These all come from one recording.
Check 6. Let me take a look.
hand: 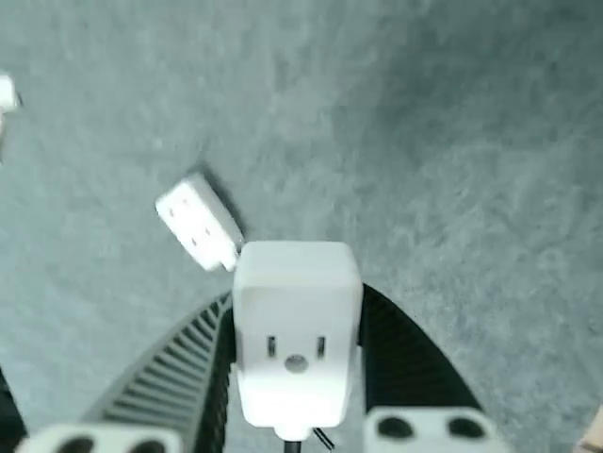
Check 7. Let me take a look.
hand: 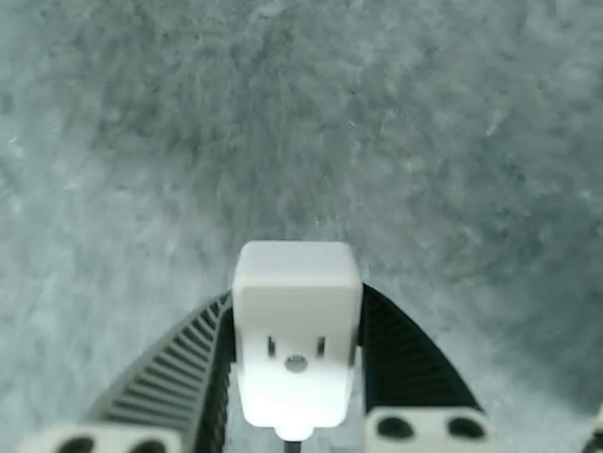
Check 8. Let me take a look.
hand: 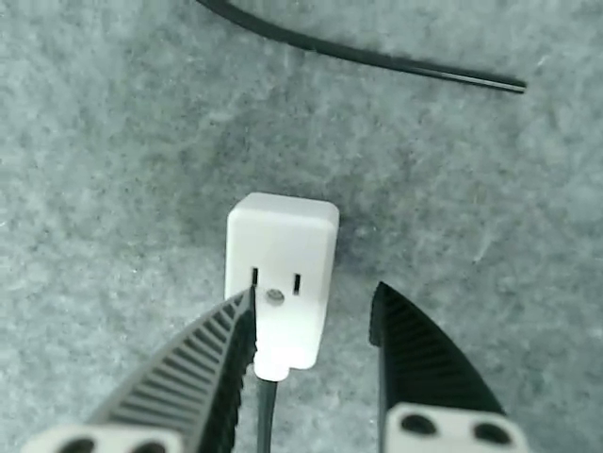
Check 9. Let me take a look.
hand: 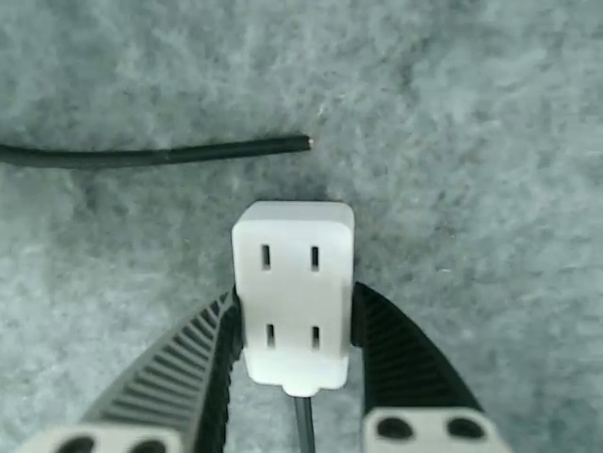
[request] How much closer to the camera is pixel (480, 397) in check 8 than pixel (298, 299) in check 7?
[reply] 1.0 inches
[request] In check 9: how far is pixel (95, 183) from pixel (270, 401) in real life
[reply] 3.5 inches
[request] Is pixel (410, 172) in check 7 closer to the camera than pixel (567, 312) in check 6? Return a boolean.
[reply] true
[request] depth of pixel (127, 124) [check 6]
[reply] 10.9 inches
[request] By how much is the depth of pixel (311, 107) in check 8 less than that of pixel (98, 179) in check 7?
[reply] 1.9 inches
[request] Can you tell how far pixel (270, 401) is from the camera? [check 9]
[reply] 5.7 inches
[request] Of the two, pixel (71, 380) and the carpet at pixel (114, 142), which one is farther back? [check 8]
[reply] pixel (71, 380)
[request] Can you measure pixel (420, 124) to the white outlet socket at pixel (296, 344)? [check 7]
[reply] 3.8 inches
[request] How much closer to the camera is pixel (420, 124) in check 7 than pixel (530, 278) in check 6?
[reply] 2.4 inches
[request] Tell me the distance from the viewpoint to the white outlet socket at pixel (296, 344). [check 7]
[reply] 4.4 inches
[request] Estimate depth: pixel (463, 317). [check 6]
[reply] 9.3 inches
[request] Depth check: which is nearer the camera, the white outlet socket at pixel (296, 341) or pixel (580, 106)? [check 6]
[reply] the white outlet socket at pixel (296, 341)
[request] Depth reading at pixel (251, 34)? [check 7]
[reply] 6.0 inches
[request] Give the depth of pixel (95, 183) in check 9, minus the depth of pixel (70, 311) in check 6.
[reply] -8.3 inches
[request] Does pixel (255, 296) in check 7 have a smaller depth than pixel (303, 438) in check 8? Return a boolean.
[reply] true
